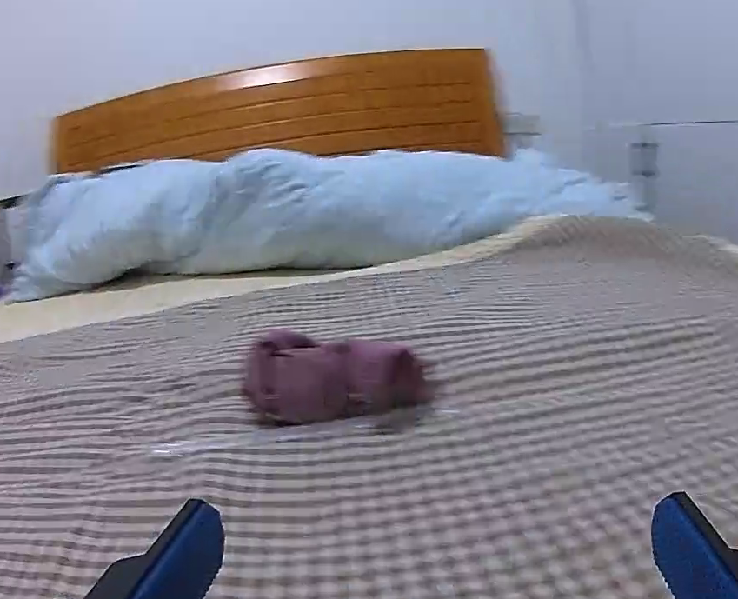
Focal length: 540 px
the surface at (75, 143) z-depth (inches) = 71.9
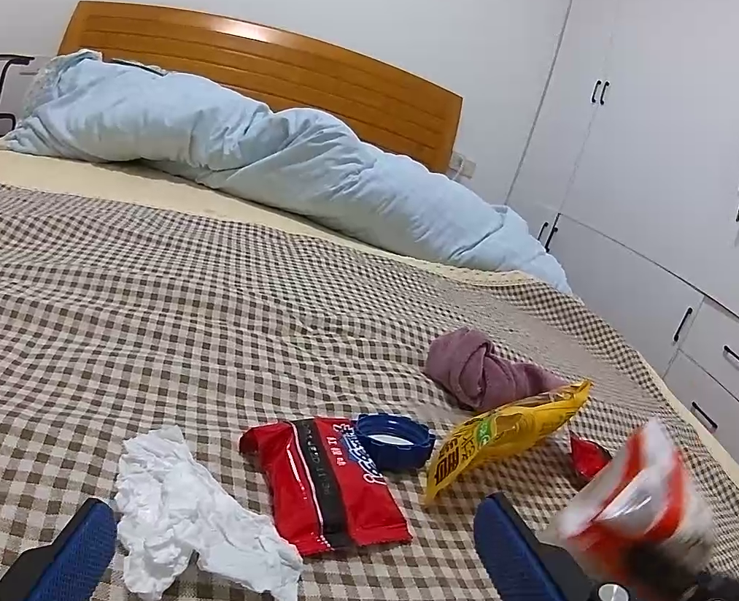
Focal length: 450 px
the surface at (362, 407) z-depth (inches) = 12.6
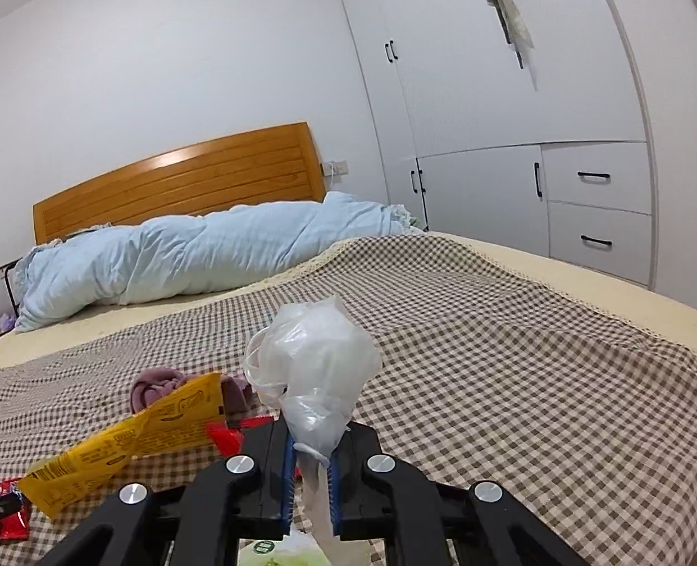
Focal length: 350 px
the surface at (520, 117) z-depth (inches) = 40.4
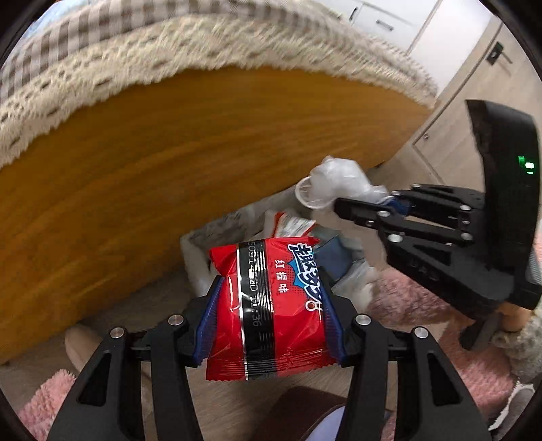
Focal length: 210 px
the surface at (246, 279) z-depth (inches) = 3.9
